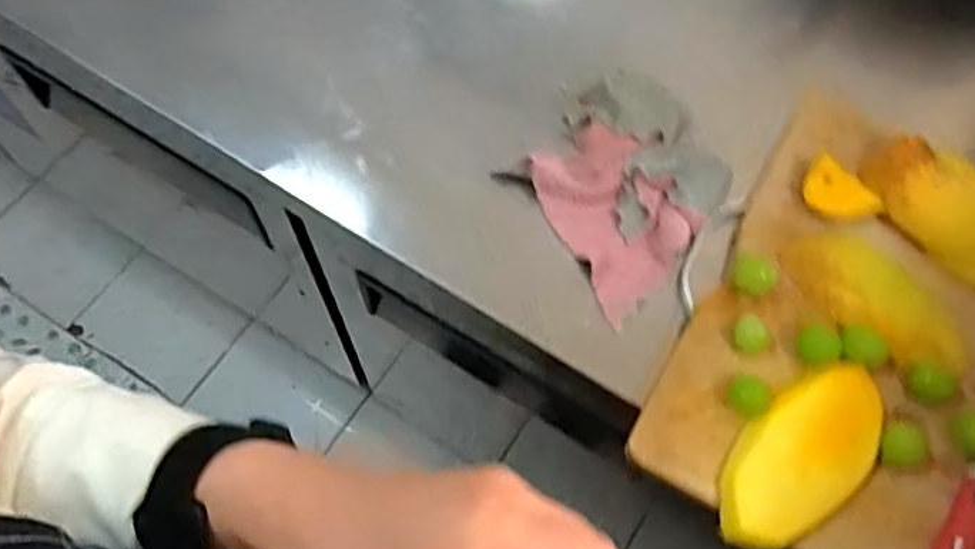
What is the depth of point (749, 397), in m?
0.544
